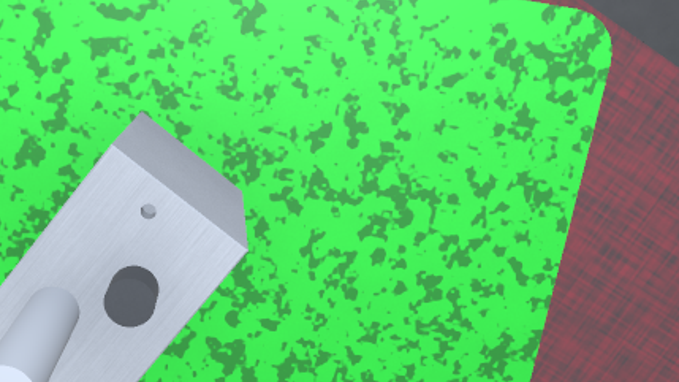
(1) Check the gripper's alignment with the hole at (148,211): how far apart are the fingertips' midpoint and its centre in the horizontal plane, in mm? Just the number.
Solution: 36
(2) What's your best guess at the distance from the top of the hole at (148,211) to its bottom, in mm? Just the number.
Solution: 6
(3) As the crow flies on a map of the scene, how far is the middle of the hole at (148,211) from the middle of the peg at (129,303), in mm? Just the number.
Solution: 21
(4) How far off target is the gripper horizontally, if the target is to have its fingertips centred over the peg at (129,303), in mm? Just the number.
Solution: 23
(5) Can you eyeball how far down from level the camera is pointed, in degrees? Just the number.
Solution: 76
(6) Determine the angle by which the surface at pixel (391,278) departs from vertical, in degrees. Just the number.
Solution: 90
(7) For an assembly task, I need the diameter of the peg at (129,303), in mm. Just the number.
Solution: 13
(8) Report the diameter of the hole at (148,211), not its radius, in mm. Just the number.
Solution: 4
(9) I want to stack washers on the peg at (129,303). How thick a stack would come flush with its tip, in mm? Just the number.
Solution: 11
